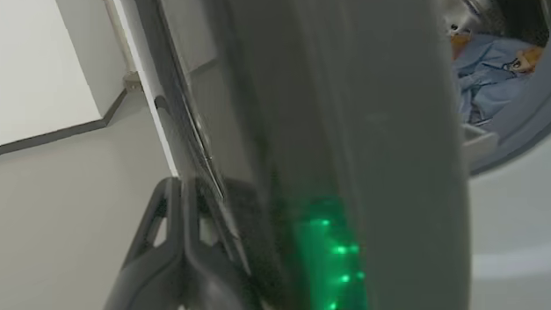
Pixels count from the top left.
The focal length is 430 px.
(1) How far is pixel (509, 153) from where the picture was taken, in m?
Solution: 0.309
(2) Where along the depth axis is pixel (539, 224), counting from the camera, in m?
Solution: 0.320
(3) Of pixel (527, 205) and pixel (482, 17), is the latter farther from the camera?
Solution: yes
(4) How far into the scene is pixel (493, 150), counting from the camera, in m?
Solution: 0.312
(5) Please verify whether the lens is less than 0.8 m from pixel (532, 226).
Solution: yes
(6) Let me know the depth of pixel (488, 231). [m]
Solution: 0.346
